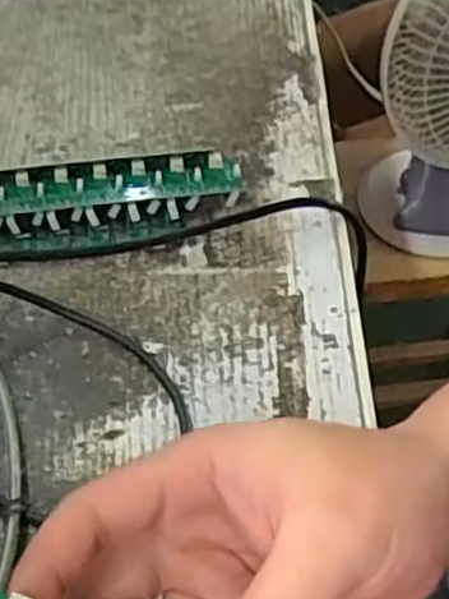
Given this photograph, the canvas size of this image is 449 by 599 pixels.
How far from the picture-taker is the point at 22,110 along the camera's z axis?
0.491 m

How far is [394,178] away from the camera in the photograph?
2.930ft

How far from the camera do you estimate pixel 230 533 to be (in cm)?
24.7

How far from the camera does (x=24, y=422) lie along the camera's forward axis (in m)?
0.349

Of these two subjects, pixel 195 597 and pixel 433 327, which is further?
pixel 433 327

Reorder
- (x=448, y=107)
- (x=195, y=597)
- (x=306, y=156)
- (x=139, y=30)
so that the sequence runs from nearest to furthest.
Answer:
(x=195, y=597), (x=306, y=156), (x=139, y=30), (x=448, y=107)

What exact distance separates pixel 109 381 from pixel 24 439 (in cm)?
4.6

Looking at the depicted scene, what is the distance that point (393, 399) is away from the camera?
109.1 centimetres

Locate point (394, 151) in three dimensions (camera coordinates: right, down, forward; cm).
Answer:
(18.4, -15.7, 94.2)

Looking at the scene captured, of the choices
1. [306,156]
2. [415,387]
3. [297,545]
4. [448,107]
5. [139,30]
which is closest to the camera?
[297,545]

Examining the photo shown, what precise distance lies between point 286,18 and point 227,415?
0.964 feet

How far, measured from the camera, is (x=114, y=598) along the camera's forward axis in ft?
0.782

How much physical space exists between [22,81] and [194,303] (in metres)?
0.205

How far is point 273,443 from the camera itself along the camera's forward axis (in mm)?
244

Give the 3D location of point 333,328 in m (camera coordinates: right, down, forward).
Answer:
(0.050, 0.014, 0.385)

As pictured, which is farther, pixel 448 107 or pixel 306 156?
pixel 448 107

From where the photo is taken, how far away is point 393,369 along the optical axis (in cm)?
112.1

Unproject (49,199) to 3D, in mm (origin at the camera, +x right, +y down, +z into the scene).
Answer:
(-86, -48, 411)

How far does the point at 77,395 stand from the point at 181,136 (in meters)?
0.179

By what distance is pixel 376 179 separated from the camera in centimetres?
90.9

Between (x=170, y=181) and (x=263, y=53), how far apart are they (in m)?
0.138
